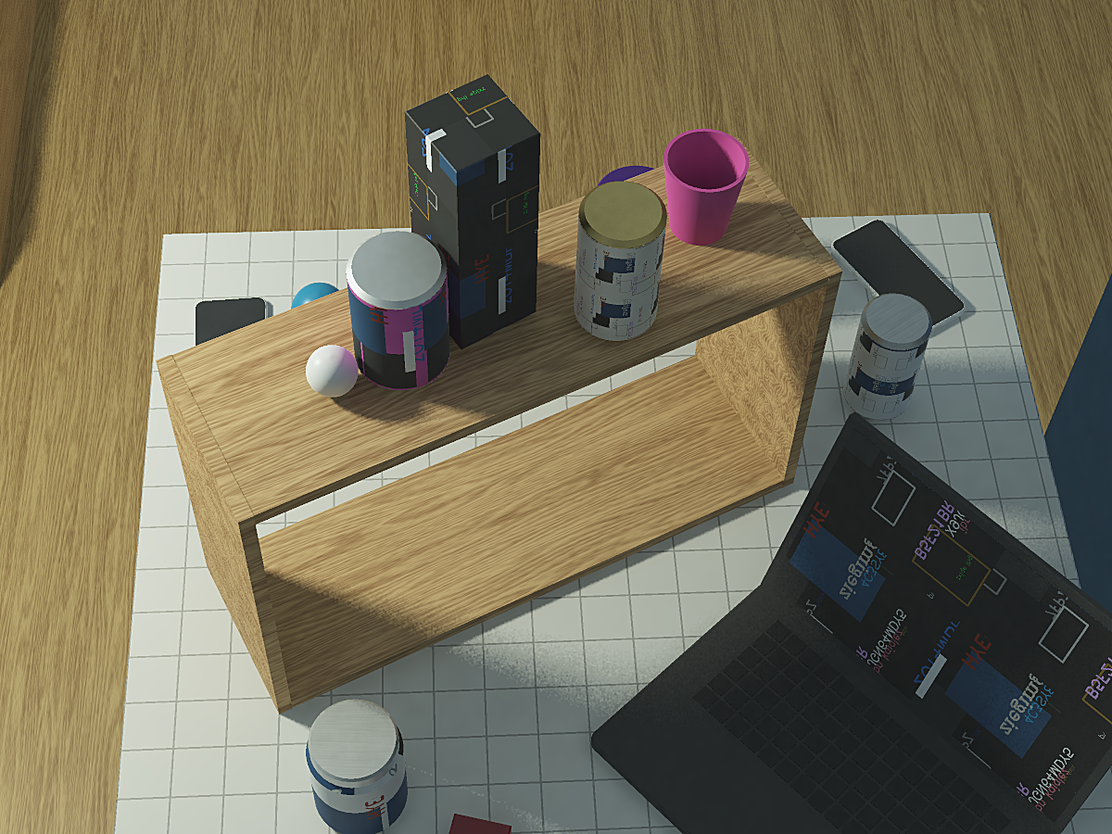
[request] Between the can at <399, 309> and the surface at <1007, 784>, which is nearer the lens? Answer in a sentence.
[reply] The can at <399, 309> is nearer the lens.
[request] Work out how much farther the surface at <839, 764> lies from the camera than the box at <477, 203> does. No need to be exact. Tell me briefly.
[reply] 26 cm farther.
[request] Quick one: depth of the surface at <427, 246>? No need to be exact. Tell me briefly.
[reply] About 141 cm from the camera.
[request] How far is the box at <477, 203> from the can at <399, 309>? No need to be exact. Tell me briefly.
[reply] Just about 10 cm.
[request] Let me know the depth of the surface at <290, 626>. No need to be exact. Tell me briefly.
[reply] About 169 cm from the camera.
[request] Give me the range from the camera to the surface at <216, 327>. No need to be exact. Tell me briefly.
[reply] Roughly 189 cm.
